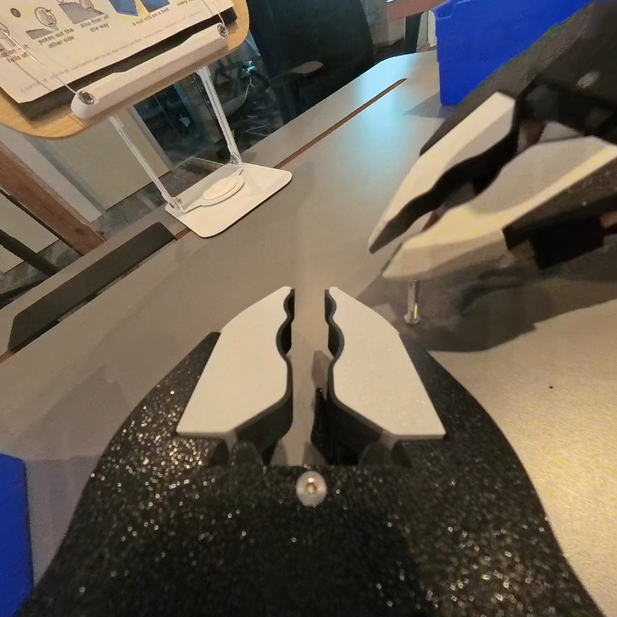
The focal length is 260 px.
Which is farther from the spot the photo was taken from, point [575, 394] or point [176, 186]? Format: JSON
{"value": "point [176, 186]"}
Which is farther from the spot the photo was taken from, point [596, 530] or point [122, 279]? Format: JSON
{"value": "point [122, 279]"}
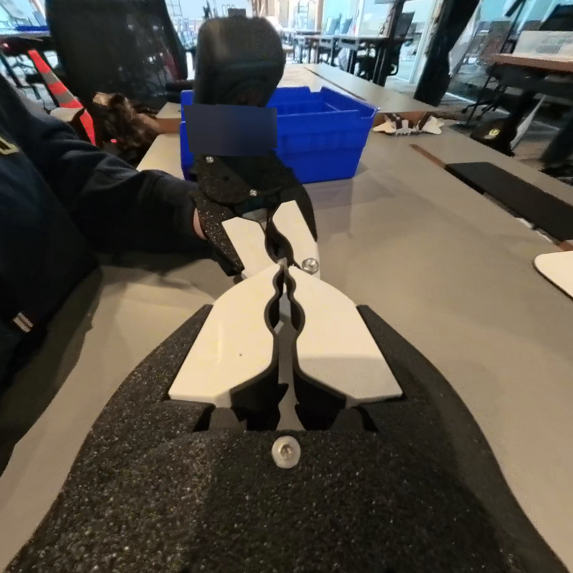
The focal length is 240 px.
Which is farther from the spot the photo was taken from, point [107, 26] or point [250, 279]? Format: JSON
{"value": "point [107, 26]"}
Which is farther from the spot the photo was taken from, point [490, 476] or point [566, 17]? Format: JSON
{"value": "point [566, 17]"}
